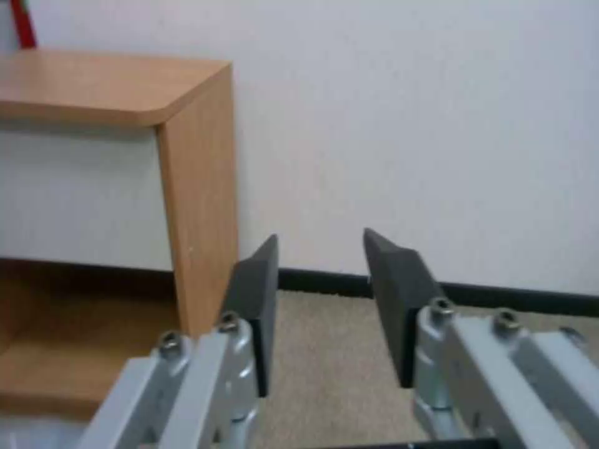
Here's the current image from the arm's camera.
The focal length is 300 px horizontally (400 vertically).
Depth-wise, of pixel (x=457, y=30) and pixel (x=132, y=145), the nearer is pixel (x=132, y=145).
The estimated depth of pixel (x=137, y=153) from the camera is 36.8 cm.
The z-distance from the camera to pixel (x=150, y=174) is 38.0 cm.
In camera coordinates, pixel (x=130, y=48) has a depth of 66.6 cm.
The camera sees pixel (x=475, y=28) at a depth of 65.4 cm.
Pixel (x=113, y=27) has a depth from the camera of 65.4 cm.
